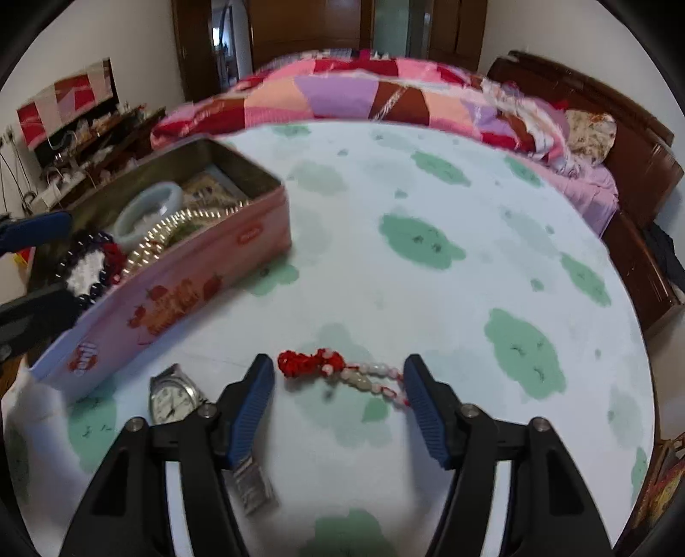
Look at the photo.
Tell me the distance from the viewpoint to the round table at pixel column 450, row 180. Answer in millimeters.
224 mm.
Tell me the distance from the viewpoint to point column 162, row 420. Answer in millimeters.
98 mm.
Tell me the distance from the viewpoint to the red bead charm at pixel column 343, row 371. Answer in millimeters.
124 mm.
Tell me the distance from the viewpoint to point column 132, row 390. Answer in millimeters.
111 mm.
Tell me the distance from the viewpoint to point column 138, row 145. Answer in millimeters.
1337 mm.
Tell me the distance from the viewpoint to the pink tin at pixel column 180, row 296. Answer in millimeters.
128 mm.
